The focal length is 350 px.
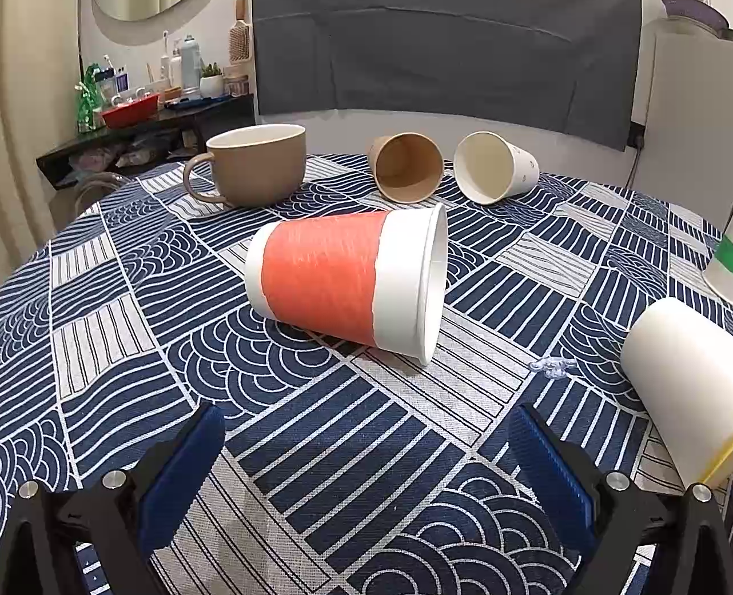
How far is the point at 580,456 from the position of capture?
0.243 feet

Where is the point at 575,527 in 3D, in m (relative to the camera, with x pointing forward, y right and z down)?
(0.059, 0.049, 0.054)

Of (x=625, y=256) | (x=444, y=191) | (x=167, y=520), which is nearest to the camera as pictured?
(x=167, y=520)

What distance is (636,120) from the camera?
79.6 cm

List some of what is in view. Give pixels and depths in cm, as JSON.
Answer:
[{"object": "tan mug", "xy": [251, 164], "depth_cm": 28.7}, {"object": "orange-banded paper cup", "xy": [349, 284], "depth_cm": 14.5}, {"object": "brown paper cup", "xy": [406, 170], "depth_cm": 35.4}, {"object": "blue-and-white patterned cloth", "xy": [80, 335], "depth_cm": 17.8}]

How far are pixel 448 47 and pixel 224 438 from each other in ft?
3.359

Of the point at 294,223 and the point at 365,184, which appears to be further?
the point at 365,184

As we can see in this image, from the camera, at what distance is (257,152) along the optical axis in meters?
0.281

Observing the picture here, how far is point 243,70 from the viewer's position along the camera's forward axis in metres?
0.825

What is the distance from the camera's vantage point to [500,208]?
1.113 ft

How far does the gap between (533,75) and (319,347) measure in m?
1.029

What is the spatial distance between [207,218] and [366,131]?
30.17 inches

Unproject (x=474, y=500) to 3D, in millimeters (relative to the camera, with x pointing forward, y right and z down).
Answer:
(117, 43, 79)

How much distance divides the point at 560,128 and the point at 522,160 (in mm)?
787

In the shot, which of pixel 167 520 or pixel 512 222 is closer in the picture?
pixel 167 520

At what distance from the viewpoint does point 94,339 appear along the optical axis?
17.6 cm

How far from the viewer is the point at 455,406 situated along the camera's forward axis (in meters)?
0.154

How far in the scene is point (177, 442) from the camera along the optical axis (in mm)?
79
